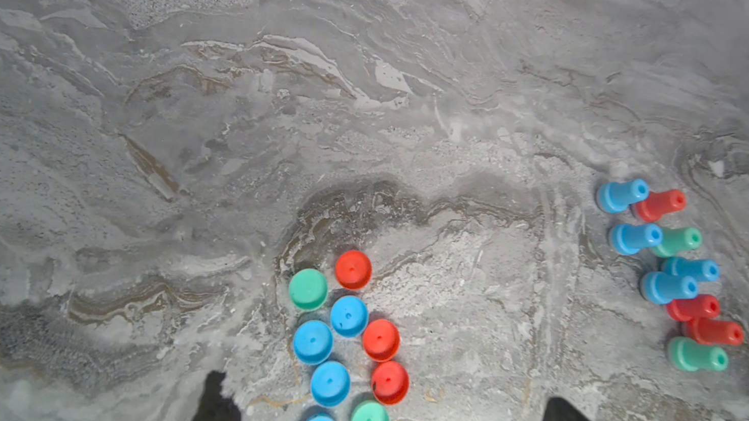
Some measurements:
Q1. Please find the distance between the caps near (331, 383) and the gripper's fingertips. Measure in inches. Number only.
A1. 5.7

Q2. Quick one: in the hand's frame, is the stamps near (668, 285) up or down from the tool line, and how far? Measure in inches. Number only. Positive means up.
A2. -3.2

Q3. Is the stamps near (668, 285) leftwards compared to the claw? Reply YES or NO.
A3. NO

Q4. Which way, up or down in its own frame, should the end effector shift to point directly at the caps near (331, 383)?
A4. down

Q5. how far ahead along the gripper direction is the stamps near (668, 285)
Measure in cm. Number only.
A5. 17.0

